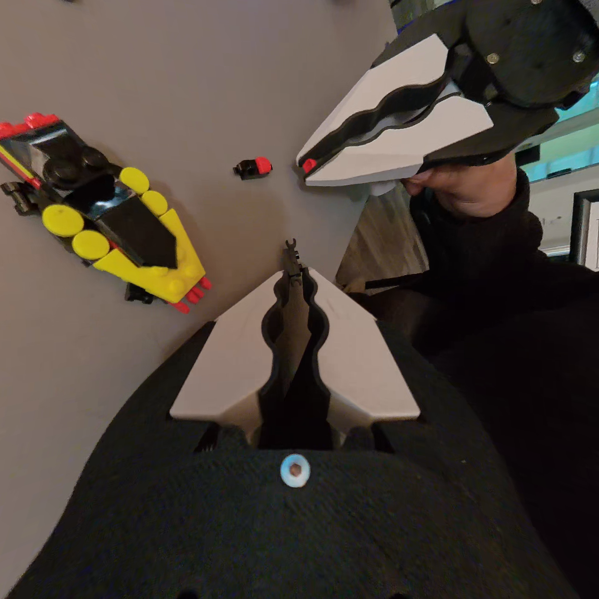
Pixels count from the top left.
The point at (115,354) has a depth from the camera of 9 cm.
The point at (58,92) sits 8 cm from the camera.
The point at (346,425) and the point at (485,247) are 26 cm apart.
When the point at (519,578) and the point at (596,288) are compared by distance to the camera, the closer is the point at (519,578).
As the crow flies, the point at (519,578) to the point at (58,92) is 16 cm.
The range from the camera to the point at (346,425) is 7 cm.
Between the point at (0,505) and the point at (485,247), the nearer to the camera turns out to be the point at (0,505).
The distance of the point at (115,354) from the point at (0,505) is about 4 cm.
